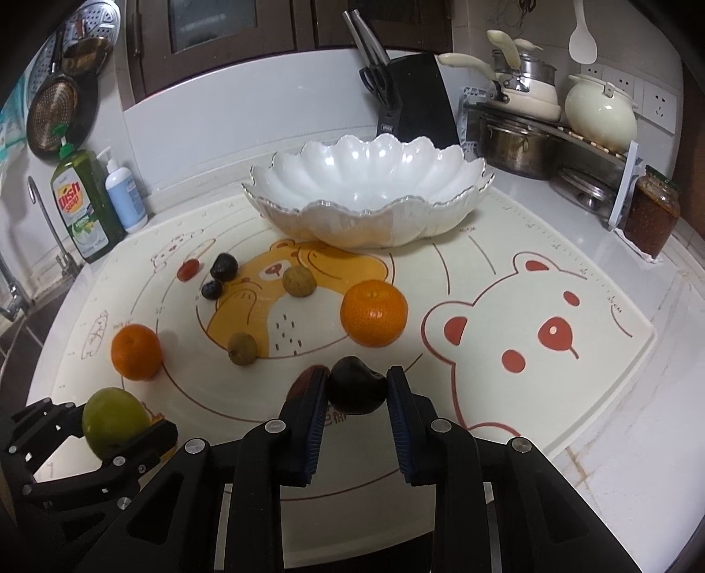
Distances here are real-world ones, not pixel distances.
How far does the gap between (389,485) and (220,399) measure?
12.3 centimetres

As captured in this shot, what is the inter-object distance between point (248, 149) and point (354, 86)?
25.2cm

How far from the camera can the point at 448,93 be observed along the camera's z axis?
435mm

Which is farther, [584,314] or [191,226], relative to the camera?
[191,226]

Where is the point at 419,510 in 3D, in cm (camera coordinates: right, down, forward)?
(3.3, 10.9, 11.0)

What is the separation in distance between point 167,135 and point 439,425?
0.609 metres

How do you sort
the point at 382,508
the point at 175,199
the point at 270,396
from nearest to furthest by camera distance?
1. the point at 382,508
2. the point at 270,396
3. the point at 175,199

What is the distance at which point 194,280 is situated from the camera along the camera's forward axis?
0.848ft

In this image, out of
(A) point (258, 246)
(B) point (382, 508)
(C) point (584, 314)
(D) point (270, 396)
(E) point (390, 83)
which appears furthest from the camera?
(E) point (390, 83)

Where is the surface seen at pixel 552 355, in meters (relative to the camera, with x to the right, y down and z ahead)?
(0.150, 0.040, 0.166)

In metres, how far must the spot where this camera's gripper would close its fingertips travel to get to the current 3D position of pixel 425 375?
0.060

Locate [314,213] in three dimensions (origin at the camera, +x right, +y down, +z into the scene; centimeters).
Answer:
(-3.2, -6.8, 19.7)

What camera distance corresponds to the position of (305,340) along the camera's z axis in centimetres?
19.5

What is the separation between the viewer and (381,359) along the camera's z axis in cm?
18.0

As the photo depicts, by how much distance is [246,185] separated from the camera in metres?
0.251

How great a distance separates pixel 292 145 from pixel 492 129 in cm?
41.3

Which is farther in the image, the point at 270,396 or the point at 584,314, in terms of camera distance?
the point at 584,314

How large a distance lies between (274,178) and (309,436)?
338mm

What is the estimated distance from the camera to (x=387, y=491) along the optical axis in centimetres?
11.9

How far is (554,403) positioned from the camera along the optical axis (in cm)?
14.0

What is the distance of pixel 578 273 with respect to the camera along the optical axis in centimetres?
22.9

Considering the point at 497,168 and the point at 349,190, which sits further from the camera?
the point at 497,168

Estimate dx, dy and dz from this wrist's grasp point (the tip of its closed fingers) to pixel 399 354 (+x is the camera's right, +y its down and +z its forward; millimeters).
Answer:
(28, -1, 53)

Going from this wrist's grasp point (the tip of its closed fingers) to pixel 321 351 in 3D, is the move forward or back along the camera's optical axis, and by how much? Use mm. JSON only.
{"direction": "forward", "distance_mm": 59}

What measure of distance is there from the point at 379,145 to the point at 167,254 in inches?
14.01

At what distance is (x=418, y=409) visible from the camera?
83 mm

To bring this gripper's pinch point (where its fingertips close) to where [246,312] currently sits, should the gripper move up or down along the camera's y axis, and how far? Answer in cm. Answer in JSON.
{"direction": "up", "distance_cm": 2.9}
